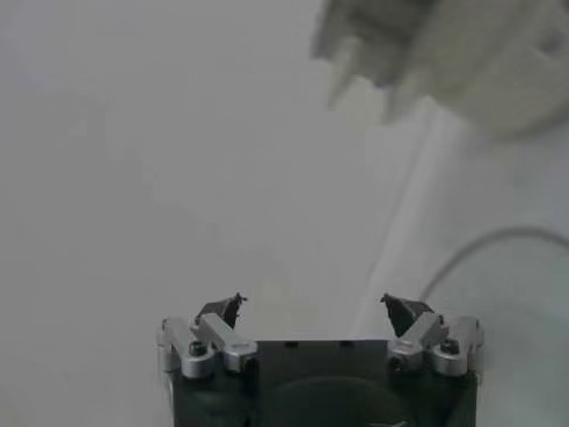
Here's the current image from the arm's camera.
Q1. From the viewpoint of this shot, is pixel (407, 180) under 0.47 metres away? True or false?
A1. false

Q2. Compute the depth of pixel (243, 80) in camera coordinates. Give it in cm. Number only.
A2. 63.2

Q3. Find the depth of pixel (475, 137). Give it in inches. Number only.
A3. 17.6

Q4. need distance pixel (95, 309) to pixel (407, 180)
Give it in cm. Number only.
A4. 56.2

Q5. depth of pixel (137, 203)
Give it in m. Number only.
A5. 0.635

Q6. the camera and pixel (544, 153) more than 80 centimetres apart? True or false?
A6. false

